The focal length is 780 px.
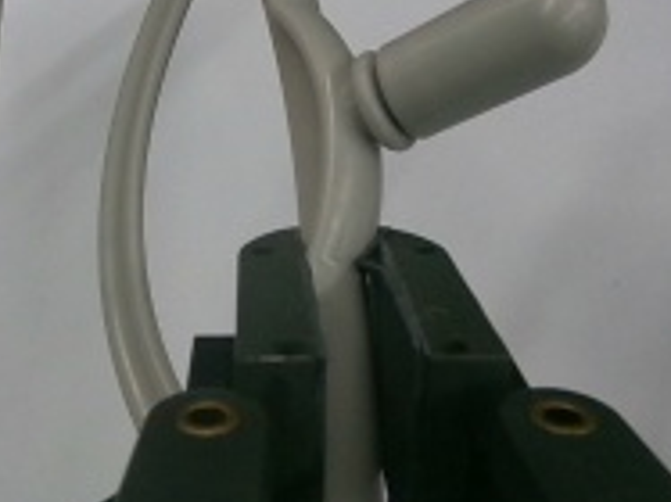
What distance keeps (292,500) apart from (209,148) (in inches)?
8.89

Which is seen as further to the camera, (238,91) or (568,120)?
(568,120)

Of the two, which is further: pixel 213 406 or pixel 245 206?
pixel 245 206

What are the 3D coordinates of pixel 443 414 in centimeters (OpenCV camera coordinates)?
(1.0, 1.5, 7.4)

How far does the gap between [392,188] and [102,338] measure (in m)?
0.12

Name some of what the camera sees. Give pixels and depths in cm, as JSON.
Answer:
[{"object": "hook", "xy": [489, 34], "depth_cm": 8.4}]

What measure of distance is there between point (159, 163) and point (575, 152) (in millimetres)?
170

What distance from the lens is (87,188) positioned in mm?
267

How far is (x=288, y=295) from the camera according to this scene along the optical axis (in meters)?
0.08

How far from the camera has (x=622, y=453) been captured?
6.5 cm

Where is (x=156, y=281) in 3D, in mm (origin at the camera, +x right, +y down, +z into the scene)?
(-60, 10, 254)

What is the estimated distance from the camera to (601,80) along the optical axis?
35.7 centimetres

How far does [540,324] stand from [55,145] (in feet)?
0.60

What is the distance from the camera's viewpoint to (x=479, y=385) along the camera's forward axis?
7.4 centimetres

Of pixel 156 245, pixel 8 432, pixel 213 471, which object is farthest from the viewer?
pixel 156 245

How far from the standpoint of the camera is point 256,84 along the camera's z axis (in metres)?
0.31

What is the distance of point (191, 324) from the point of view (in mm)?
249

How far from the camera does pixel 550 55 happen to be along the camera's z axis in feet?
0.27
